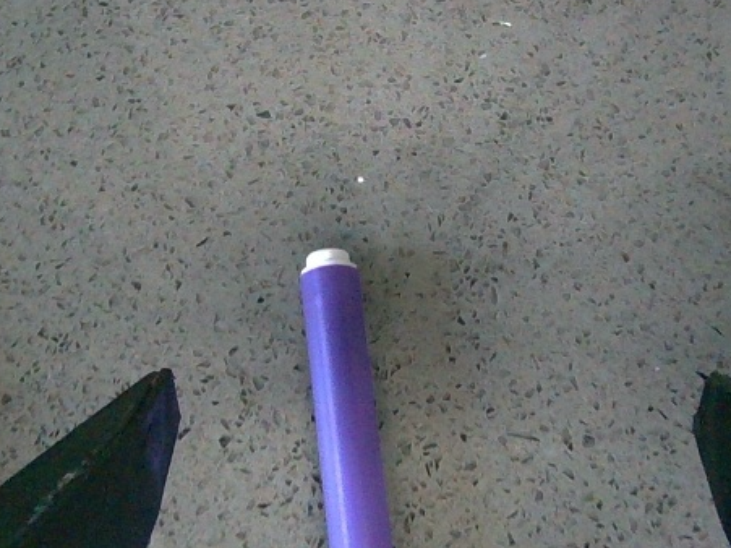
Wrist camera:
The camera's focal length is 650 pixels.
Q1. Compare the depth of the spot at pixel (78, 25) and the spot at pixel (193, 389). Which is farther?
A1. spot at pixel (78, 25)

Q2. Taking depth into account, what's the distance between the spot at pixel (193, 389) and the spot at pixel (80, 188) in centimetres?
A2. 6.8

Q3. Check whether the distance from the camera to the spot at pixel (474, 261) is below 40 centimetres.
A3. Yes

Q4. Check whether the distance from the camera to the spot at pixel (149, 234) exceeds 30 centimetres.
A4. No

